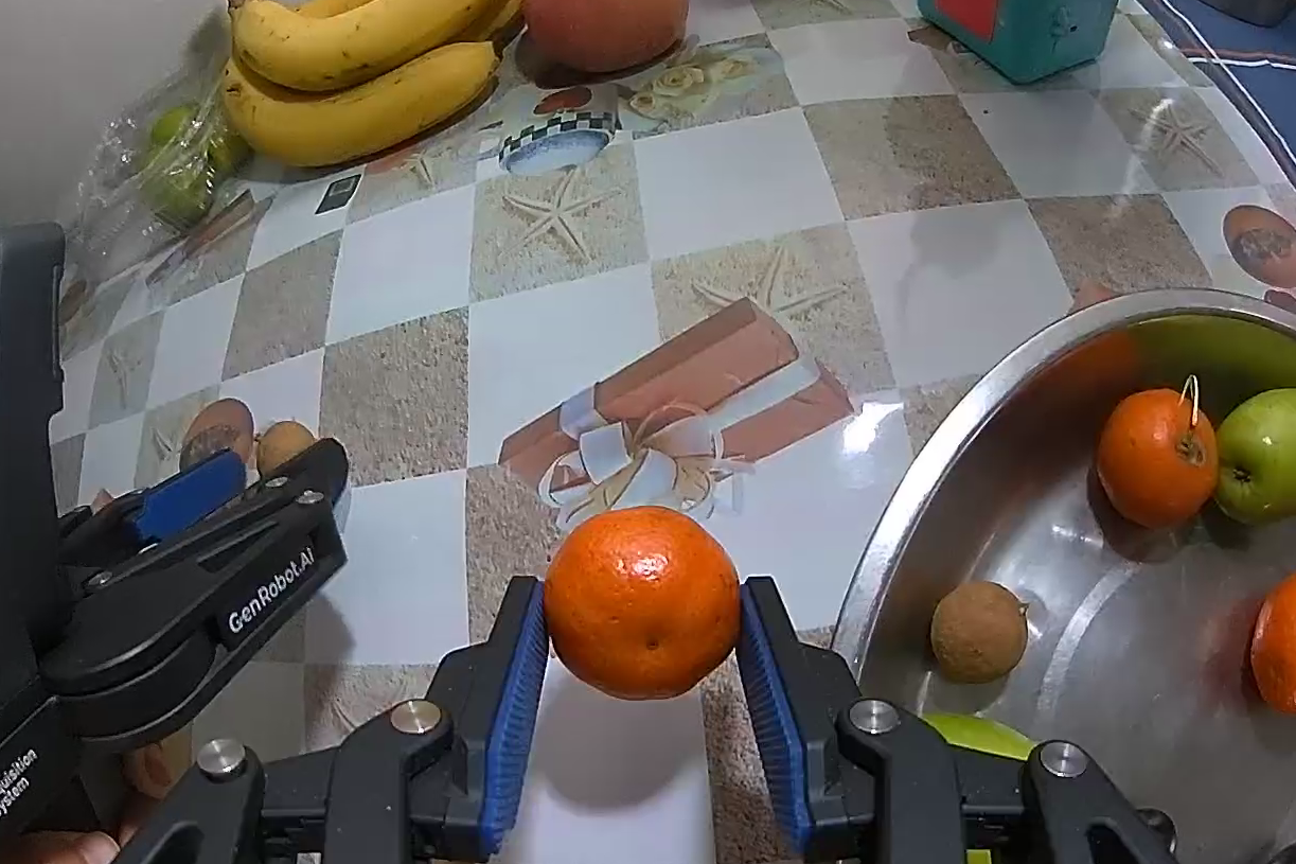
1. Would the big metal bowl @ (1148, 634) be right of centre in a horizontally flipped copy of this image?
no
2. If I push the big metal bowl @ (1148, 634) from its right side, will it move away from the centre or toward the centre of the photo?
toward the centre
